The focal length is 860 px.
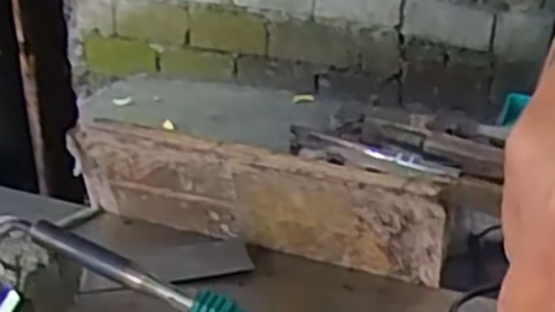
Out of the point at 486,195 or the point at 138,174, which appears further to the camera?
the point at 486,195

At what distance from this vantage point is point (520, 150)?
0.663 ft

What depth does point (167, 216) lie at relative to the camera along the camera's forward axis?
30.27 inches

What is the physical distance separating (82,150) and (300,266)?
210mm

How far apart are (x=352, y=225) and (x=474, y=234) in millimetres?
531

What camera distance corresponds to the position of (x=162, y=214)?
769mm

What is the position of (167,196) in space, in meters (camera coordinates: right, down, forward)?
(-0.094, 0.035, 0.753)

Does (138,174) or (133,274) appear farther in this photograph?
(138,174)

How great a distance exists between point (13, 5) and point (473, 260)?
949 mm

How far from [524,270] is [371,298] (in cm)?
49.1

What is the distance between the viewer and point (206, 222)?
759mm

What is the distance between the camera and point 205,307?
22.85 inches

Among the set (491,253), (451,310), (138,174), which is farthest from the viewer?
(491,253)

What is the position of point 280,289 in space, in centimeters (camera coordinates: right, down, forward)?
(0.3, 10.8, 69.4)

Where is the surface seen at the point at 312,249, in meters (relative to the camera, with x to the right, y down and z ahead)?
(0.030, 0.081, 0.738)

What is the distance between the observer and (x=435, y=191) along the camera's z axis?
657mm

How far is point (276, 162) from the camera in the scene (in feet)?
2.260

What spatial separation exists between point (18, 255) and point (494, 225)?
767mm

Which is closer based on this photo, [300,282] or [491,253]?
[300,282]

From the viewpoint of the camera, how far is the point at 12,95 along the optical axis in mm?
1623

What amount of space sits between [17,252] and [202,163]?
171 mm

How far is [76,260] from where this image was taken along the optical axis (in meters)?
0.600

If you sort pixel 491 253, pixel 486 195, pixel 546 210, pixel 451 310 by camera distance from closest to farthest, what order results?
pixel 546 210
pixel 451 310
pixel 486 195
pixel 491 253
